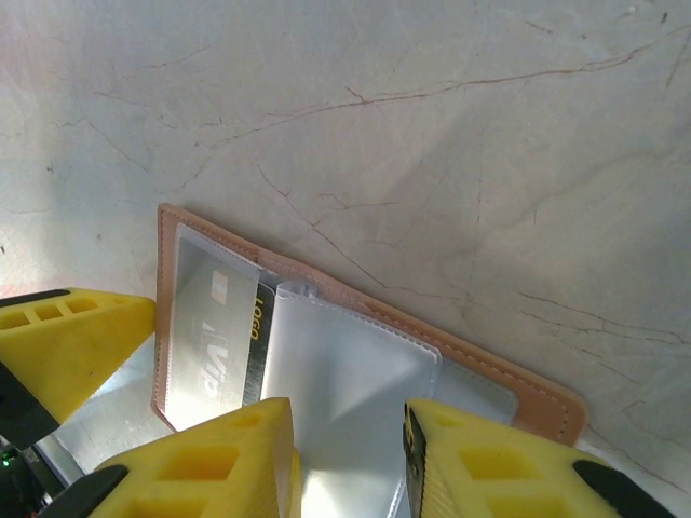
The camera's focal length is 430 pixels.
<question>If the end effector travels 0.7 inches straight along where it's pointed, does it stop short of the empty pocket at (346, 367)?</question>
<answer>Yes.</answer>
